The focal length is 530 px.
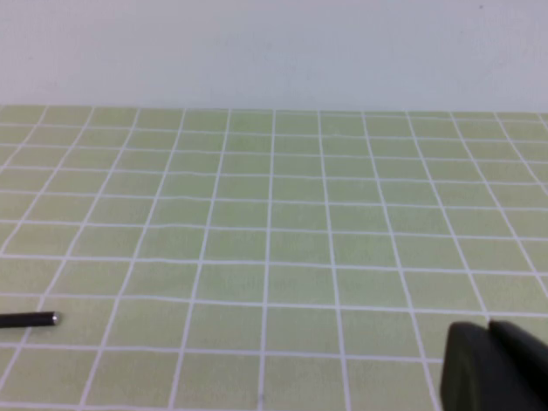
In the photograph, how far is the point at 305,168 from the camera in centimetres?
51.0

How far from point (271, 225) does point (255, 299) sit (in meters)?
0.091

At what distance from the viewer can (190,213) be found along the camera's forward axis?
0.441 m

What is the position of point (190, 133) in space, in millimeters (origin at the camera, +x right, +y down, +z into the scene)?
(-87, -76, 556)

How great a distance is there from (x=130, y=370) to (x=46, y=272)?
4.45 inches

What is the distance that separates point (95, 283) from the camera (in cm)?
36.1

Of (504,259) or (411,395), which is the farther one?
(504,259)

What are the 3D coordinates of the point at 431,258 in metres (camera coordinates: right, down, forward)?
(0.121, 0.041, 0.408)

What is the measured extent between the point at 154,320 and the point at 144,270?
0.049m

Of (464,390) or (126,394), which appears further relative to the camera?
(126,394)

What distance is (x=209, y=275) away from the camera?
372 mm

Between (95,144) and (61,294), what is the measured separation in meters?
0.221

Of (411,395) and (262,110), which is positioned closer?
(411,395)

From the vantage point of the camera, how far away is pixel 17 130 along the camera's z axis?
1.800 feet

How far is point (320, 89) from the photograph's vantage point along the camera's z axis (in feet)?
1.986

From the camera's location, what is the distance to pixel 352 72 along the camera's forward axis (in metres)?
0.594

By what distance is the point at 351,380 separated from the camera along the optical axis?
0.310 m

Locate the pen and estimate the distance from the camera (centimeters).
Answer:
(27, 321), 32.8 centimeters
